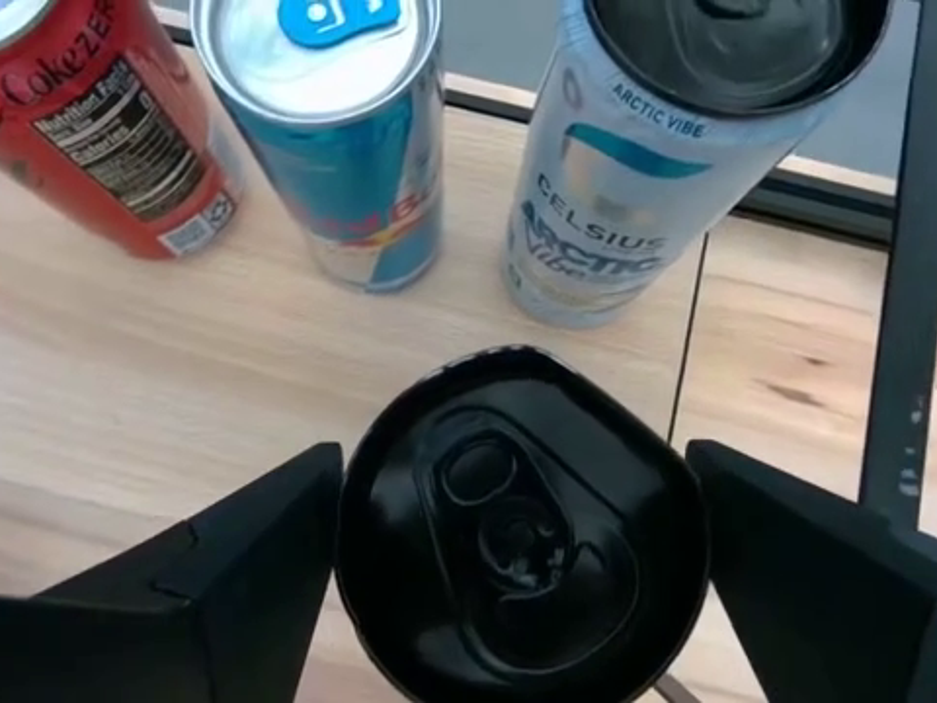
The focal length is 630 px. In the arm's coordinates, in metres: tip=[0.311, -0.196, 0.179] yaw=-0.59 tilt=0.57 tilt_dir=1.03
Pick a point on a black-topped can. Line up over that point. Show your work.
Black-topped can: at (516, 516)
Going straight down, the gripper lands at: (523, 462)
Error right in the picture ~ -0.002 m
Error up in the picture ~ -0.009 m
Picture right, in the arm's axes = (cos(yaw), sin(yaw)) = (cos(-0.59), sin(-0.59)) = (0.831, -0.556)
Picture up, in the arm's axes = (-sin(yaw), cos(yaw)) = (0.556, 0.831)
Move = error right * picture right + error up * picture up = -0.002 * (0.831, -0.556) + (-0.009) * (0.556, 0.831) = (-0.007, -0.006) m
Goal = tip + move = (0.311, -0.196) + (-0.007, -0.006) = (0.304, -0.202) m
Distance to move = sqrt((-0.007)**2 + (-0.006)**2) = 0.009 m
Already lined up (within 0.02 m)? 0.009 < 0.02, so yes
